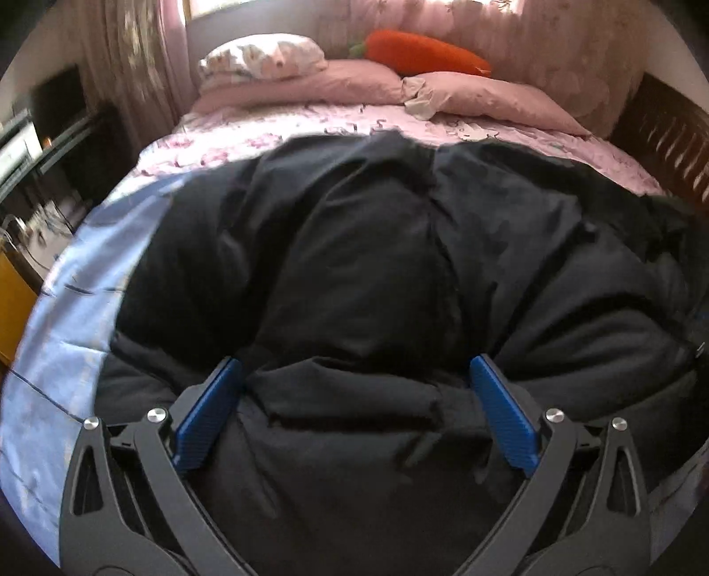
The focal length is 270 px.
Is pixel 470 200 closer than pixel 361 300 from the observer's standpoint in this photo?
No

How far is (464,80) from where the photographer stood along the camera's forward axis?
57.0 cm

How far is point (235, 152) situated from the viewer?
17.01 inches

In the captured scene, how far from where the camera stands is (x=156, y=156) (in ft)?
1.604

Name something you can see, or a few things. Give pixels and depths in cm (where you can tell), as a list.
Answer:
- orange carrot cushion [425, 53]: 65.6 cm
- large black padded coat [377, 275]: 10.4 cm
- pink patterned bedding [288, 132]
- pale blue sheet [89, 275]

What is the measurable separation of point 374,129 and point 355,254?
49.5 centimetres

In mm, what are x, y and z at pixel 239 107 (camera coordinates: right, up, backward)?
(-335, 507, -622)

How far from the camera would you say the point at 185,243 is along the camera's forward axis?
10.6 cm

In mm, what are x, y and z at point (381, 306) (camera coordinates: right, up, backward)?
(10, -9, -101)

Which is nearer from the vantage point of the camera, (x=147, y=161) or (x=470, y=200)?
(x=470, y=200)

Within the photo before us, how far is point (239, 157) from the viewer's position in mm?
413

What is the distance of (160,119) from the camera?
81.0cm

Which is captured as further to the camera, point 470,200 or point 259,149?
point 259,149

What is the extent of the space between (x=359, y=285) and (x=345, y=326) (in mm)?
16

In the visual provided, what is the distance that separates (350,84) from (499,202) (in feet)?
2.296

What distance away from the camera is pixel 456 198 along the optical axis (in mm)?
130

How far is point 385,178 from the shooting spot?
4.66 inches

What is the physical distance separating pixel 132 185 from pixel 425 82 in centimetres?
77.8
